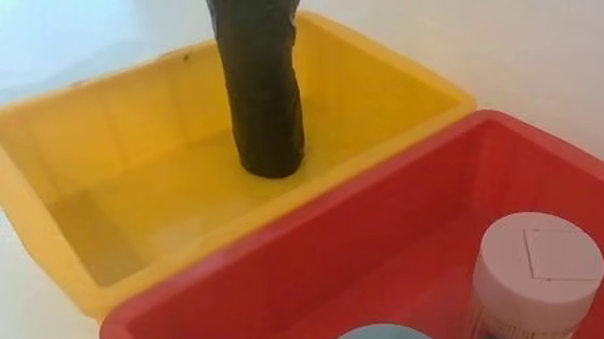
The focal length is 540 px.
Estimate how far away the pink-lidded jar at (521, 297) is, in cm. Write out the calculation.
Real span ≈ 4.6 cm
Endpoints: (473, 289), (589, 310)
Span in the image = √((589 - 473)² + (310 - 289)²) = 118 px
Depth = focal length × real span / span in the image = 540 × 4.6 / 118 = 21.1 cm
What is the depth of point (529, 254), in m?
0.216
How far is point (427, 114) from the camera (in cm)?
34.4
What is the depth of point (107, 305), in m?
0.210
